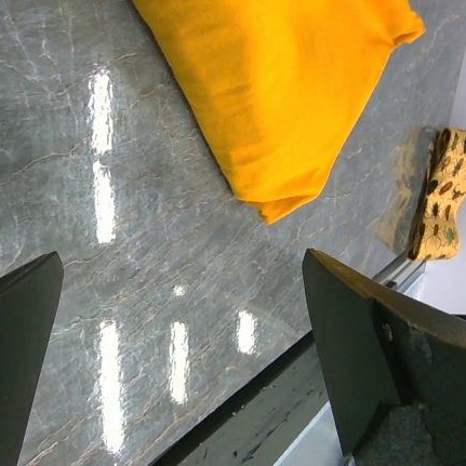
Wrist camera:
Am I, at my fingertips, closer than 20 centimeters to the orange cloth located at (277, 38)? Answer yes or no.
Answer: Yes
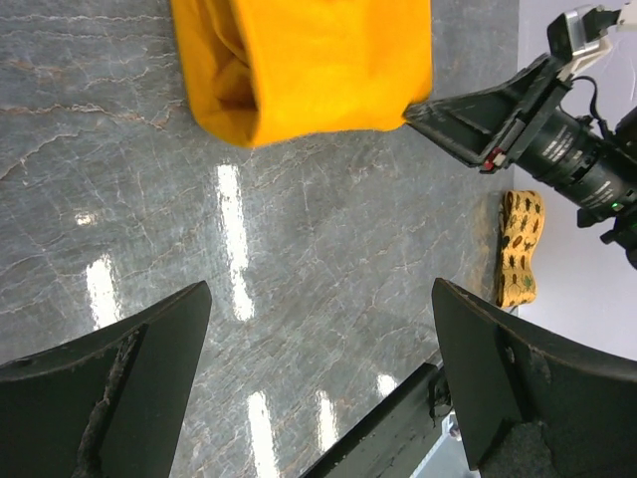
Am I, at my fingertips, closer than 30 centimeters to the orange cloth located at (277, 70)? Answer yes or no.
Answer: Yes
